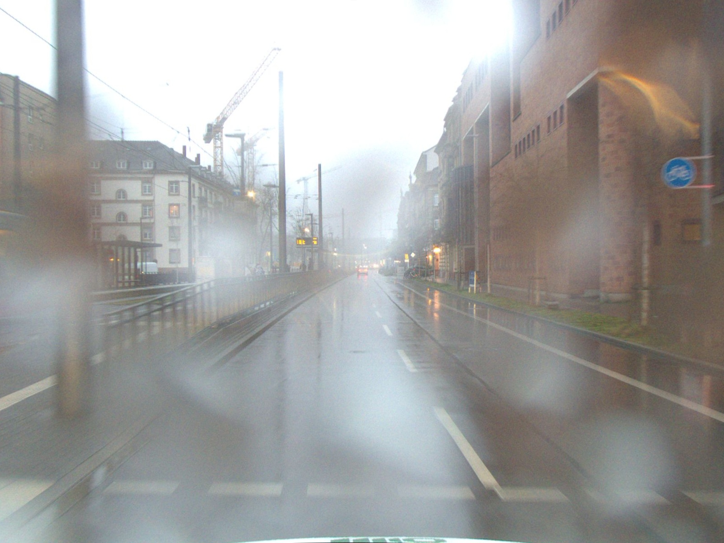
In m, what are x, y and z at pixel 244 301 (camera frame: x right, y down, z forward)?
(-2.93, 0.70, 18.07)

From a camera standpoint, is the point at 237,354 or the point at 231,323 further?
the point at 231,323

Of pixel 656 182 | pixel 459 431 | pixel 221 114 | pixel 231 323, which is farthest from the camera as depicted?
pixel 221 114

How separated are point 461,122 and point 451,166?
5.80 metres

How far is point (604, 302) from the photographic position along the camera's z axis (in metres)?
28.3

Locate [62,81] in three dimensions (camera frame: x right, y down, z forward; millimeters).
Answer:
(-3052, -1843, 7389)

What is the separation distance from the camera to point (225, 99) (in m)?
19.2

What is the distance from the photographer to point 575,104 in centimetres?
3244

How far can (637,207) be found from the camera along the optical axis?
106 ft

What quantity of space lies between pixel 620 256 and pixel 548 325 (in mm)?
4333

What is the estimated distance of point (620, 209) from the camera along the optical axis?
2791 cm

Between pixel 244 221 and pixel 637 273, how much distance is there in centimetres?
2000

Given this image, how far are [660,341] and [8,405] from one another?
13.0 metres

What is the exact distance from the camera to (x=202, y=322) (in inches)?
508

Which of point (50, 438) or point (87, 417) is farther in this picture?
point (87, 417)

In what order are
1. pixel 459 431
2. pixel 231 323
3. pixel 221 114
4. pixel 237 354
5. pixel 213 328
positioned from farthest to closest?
pixel 221 114
pixel 231 323
pixel 213 328
pixel 237 354
pixel 459 431

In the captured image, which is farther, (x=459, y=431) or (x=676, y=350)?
(x=676, y=350)

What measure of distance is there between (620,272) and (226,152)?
53.1ft

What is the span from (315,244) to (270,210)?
36568 millimetres

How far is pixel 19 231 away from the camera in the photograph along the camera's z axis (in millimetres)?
20132

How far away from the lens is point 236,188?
64.1 ft

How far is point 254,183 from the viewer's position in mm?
19648

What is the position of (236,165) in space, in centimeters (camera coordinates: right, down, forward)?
(-336, -269, 1946)
